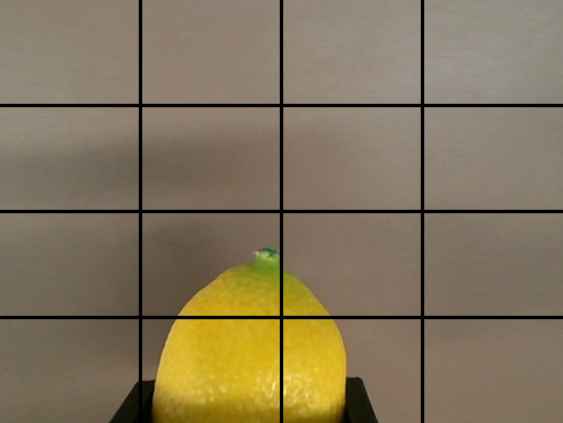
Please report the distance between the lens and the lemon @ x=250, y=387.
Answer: 11.6 centimeters
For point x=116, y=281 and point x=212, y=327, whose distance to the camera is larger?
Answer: Point x=116, y=281
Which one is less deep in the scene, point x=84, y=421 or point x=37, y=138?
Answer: Point x=37, y=138
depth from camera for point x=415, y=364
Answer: 29.1 centimeters
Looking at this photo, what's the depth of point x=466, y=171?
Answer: 26.3 centimeters
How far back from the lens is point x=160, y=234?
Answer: 28.0 centimeters
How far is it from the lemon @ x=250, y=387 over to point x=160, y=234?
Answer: 17.9 centimeters
